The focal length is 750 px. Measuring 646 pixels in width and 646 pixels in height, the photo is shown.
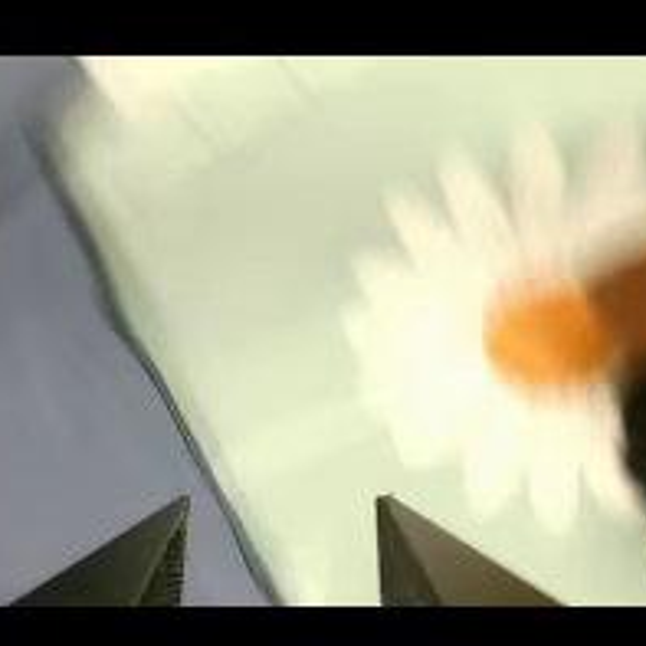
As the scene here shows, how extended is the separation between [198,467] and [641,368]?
15.9 cm

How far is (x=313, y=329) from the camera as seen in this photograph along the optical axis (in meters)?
0.252

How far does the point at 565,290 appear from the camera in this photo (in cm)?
22.4

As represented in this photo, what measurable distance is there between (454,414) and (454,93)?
9.8 cm

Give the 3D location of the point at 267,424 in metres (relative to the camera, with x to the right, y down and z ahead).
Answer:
(-0.020, 0.037, 0.269)

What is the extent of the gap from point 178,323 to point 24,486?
118 mm

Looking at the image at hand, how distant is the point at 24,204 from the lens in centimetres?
28.0

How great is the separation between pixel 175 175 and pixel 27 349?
10.0 cm

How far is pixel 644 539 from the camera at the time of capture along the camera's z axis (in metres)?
0.237

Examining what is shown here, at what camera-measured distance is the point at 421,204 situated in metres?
0.230

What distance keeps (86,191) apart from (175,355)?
6.7cm

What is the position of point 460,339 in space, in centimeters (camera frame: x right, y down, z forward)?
(4.3, 0.5, 23.7)

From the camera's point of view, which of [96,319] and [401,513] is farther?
[96,319]

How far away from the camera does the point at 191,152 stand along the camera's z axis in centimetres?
25.3

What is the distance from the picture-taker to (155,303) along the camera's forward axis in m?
0.271

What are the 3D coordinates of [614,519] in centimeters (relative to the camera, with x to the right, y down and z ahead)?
(9.1, 6.2, 23.8)

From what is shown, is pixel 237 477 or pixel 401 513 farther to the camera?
pixel 237 477

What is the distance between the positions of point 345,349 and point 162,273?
0.072 meters

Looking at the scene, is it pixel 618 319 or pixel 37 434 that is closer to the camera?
pixel 618 319

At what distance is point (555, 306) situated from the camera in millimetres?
226

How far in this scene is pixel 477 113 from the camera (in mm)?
219
